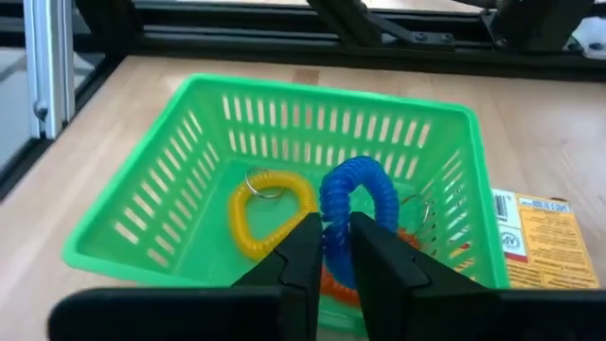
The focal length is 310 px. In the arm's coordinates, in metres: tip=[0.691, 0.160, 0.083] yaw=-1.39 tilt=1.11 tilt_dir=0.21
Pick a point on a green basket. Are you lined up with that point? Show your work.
Green basket: at (181, 185)
Where the gripper would land, going straight down: (333, 224)
Gap right in the image: about -0.077 m
Gap up in the image: about 0.045 m
Image right, in the arm's axes = (cos(yaw), sin(yaw)) = (cos(-1.39), sin(-1.39)) = (0.180, -0.984)
Image up, in the arm's axes = (-sin(yaw), cos(yaw)) = (0.984, 0.180)
Move = gap right * image right + gap up * image up = -0.077 * (0.180, -0.984) + 0.045 * (0.984, 0.180) = (0.030, 0.084) m
New position = tip + move = (0.691, 0.160) + (0.030, 0.084) = (0.721, 0.244) m
Length of the move = sqrt(0.030^2 + 0.084^2) = 0.089 m
Lined up (within 0.02 m)? 0.089 >= 0.02, so no
